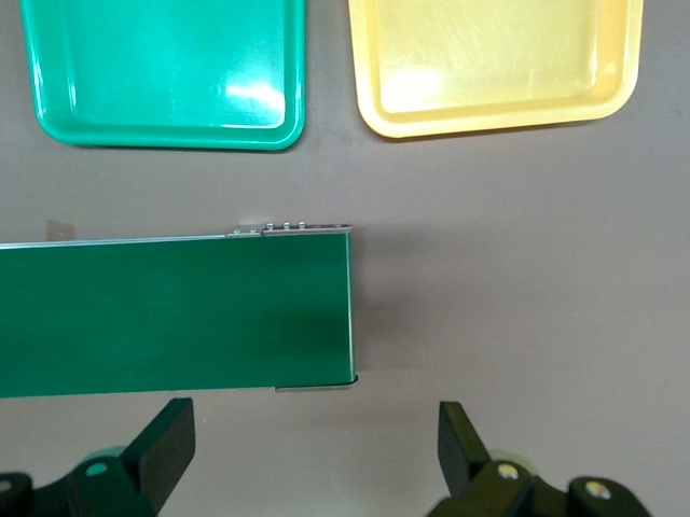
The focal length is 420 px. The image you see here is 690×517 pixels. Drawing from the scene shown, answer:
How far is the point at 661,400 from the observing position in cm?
49.4

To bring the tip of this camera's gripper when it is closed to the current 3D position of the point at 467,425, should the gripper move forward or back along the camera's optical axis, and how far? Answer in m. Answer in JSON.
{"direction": "back", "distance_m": 0.036}

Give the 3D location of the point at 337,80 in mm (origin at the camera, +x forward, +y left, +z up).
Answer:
(410, 10, 178)

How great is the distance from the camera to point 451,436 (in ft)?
0.42

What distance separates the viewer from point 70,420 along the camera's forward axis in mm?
488

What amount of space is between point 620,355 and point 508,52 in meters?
0.36

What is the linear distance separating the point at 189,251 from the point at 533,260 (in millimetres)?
354

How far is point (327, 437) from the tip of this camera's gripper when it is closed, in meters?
0.37

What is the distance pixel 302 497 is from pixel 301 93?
1.544ft

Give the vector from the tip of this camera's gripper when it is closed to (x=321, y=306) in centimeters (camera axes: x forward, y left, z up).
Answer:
(22.8, 1.4, 1.7)

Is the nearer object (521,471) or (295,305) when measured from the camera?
(521,471)

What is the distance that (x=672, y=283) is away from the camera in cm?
46.2

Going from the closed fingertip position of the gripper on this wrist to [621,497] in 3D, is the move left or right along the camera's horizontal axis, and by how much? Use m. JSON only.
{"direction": "right", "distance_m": 0.073}

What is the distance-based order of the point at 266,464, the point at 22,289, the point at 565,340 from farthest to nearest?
the point at 266,464 > the point at 565,340 > the point at 22,289

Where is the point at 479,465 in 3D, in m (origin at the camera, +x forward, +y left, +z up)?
(0.112, -0.036, -0.056)

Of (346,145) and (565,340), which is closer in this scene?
(346,145)

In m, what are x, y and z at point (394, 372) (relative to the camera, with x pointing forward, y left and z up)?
(0.480, -0.053, -0.129)

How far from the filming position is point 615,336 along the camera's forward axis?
47.5cm

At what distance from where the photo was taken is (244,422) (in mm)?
492

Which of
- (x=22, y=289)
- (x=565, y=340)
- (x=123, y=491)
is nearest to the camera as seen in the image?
(x=123, y=491)

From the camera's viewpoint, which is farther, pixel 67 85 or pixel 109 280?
pixel 67 85

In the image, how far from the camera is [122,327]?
0.39 meters

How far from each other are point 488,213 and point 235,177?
268mm

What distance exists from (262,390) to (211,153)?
27.0 centimetres

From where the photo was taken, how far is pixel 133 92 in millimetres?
408

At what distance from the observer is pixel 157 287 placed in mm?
382

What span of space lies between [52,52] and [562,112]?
48.7cm
